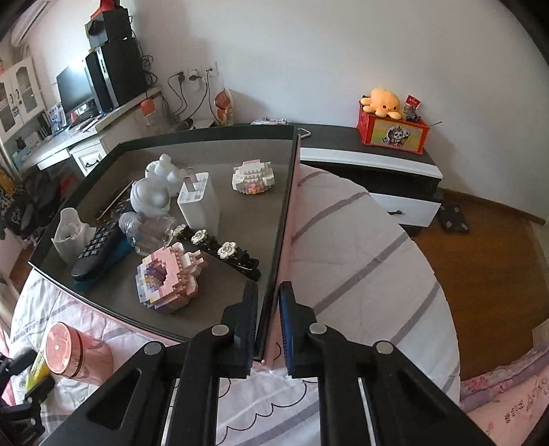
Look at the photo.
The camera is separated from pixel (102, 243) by 6.3 inches.
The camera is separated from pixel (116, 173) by 10.6 inches.
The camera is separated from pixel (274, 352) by 4.9 inches.
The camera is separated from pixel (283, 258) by 5.4 inches.
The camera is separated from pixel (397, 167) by 31.6 inches.
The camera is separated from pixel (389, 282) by 6.2 inches.
